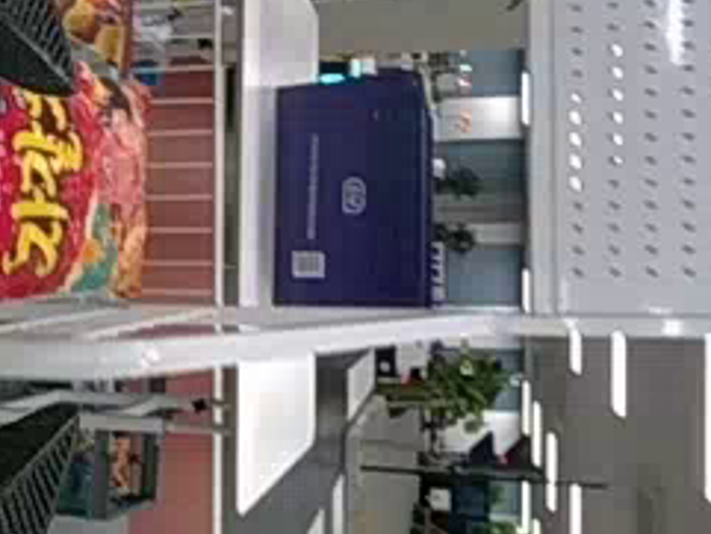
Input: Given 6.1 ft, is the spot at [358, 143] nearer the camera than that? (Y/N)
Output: Y.
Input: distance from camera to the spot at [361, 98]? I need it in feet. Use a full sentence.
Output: Relative to the camera, the spot at [361, 98] sits at a depth of 4.5 ft.
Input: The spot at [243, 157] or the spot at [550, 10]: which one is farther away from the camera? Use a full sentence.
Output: Of the spot at [243, 157] and the spot at [550, 10], the one sitting further away is the spot at [243, 157].
